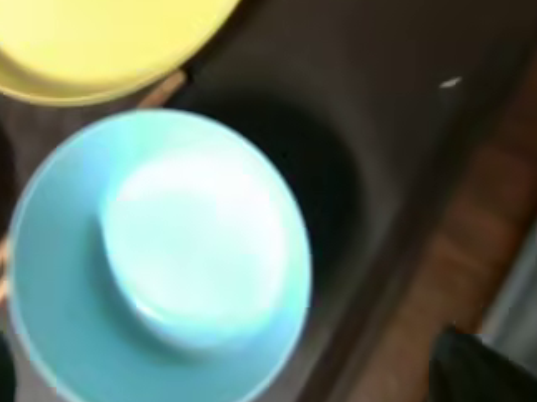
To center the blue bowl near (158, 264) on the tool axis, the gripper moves 2 cm to the left and 7 cm down.
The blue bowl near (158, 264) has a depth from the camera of 25 cm.
